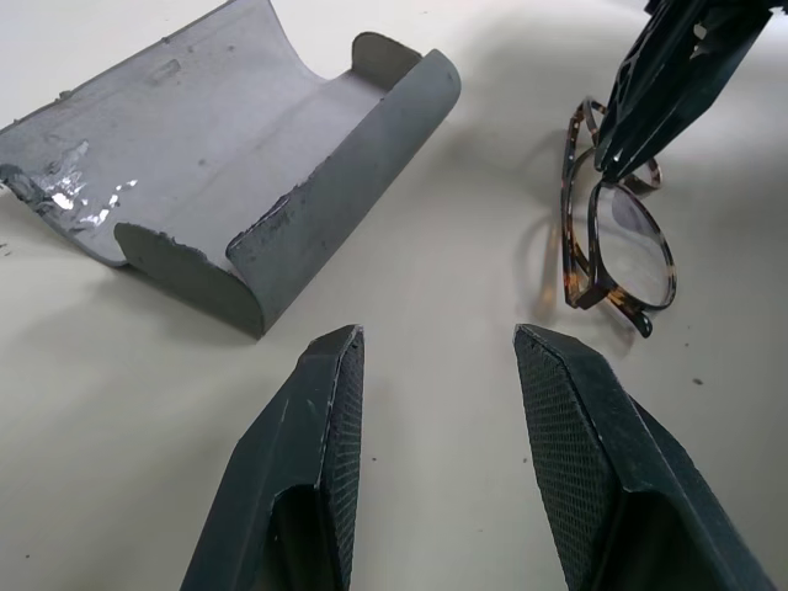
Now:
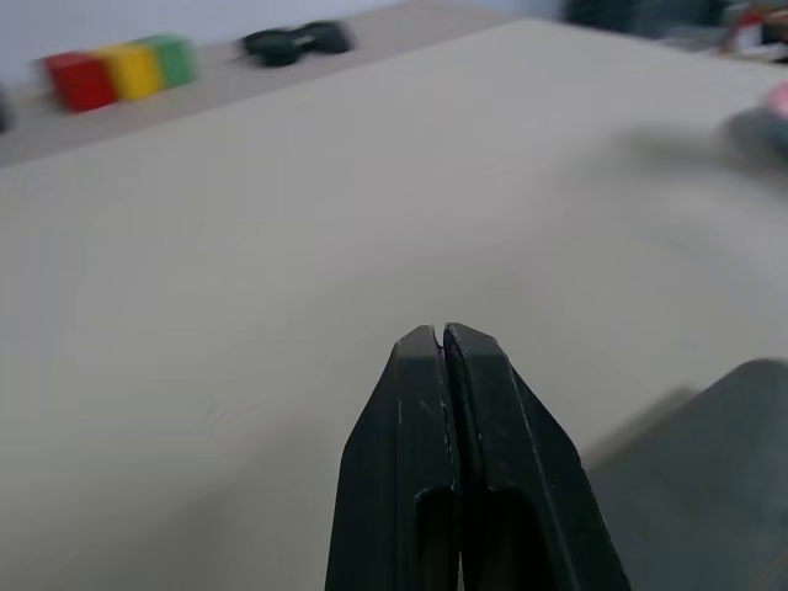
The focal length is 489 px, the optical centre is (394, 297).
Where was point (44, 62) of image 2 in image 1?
out of view
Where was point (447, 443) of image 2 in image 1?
on the gripper
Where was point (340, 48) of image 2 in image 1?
out of view
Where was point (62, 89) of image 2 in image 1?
out of view
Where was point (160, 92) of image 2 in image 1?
out of view
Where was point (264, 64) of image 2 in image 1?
out of view
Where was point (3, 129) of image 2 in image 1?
out of view
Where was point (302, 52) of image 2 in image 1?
out of view
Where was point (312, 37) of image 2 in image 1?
out of view
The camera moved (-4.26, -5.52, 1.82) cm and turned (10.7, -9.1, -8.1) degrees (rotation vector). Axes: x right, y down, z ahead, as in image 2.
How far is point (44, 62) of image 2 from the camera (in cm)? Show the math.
In image 1: out of view, so can't triangulate
Depth ≈ 39.9 cm
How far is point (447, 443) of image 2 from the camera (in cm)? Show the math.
In image 1: it moves with the camera, so can't triangulate
Depth ≈ 6.3 cm
